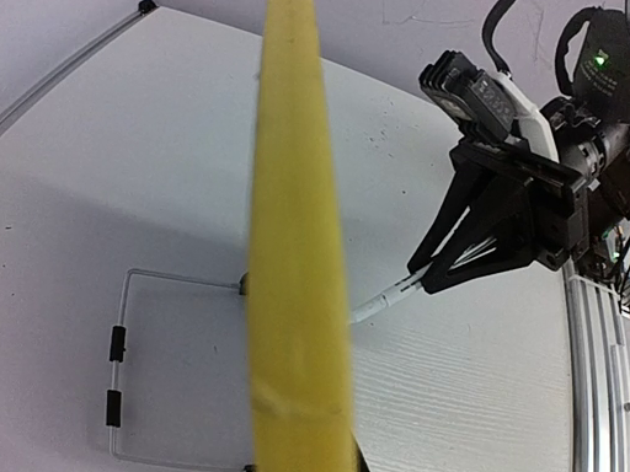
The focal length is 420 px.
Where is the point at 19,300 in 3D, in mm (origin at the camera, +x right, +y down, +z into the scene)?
(-252, 57, 293)

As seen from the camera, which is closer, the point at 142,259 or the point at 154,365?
the point at 154,365

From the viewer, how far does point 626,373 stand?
0.403 m

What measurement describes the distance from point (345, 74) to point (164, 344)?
1.567ft

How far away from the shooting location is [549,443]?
343 millimetres

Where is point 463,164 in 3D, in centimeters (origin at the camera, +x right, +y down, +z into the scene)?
(9.5, -4.6, 25.5)

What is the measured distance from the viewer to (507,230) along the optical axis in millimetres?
244

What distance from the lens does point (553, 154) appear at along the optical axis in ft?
0.709

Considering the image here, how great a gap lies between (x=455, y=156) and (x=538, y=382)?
27.8cm

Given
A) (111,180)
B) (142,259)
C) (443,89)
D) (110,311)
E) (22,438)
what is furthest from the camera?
(111,180)

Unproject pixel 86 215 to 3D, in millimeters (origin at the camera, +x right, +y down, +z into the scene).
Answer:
(-217, -18, 359)

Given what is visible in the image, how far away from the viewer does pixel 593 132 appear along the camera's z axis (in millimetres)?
231

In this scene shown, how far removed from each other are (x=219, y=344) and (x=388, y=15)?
52.3 cm

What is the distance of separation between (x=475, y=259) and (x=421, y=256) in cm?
3.6

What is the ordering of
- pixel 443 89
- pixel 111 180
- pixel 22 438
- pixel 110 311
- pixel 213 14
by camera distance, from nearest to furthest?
pixel 443 89
pixel 22 438
pixel 110 311
pixel 111 180
pixel 213 14

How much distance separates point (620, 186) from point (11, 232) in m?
0.695

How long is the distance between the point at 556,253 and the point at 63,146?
1.539ft

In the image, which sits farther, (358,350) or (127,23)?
(127,23)

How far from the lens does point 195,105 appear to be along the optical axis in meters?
0.482

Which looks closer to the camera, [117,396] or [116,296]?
[117,396]

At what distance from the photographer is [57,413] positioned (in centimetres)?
25.6

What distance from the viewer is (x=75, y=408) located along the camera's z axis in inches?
10.36

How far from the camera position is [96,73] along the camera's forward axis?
475 mm
